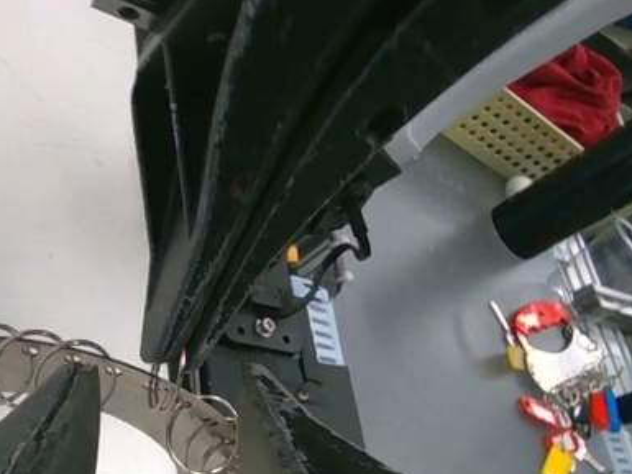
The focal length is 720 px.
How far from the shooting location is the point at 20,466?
0.081 meters

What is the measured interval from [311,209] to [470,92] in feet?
1.013

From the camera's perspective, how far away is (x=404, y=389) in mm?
582

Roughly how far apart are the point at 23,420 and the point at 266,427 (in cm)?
3.6

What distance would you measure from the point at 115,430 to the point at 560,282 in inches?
23.21

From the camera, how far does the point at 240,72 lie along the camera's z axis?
14.8cm

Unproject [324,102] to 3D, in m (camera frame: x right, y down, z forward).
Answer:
(0.001, -0.028, 0.155)

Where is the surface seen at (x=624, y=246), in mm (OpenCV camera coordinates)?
(313, 13, 813)

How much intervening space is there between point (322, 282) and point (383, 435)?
0.418ft

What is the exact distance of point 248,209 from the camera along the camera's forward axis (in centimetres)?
16.4

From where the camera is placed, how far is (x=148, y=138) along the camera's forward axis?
0.193m

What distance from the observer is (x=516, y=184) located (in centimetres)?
87.3

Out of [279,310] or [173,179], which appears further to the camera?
[279,310]

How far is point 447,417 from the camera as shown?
599mm

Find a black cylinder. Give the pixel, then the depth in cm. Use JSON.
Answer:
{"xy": [618, 173], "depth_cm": 74.6}

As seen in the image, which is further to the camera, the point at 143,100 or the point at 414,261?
the point at 414,261

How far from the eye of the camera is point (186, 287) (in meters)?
0.168

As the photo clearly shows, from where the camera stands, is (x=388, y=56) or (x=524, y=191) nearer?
(x=388, y=56)
